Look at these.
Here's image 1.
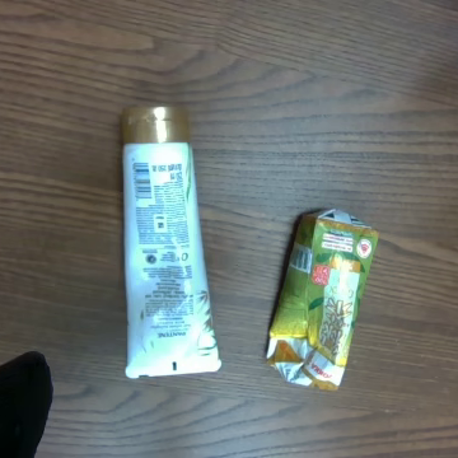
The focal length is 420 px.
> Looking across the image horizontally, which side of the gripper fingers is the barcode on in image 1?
Right.
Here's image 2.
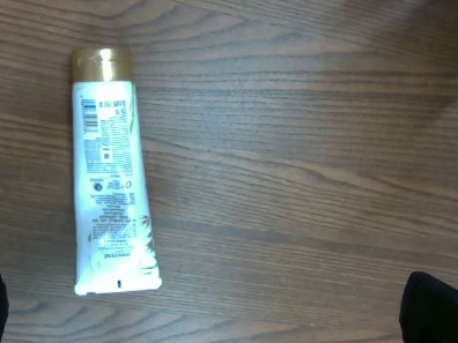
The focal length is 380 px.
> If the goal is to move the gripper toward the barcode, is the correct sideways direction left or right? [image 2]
Left.
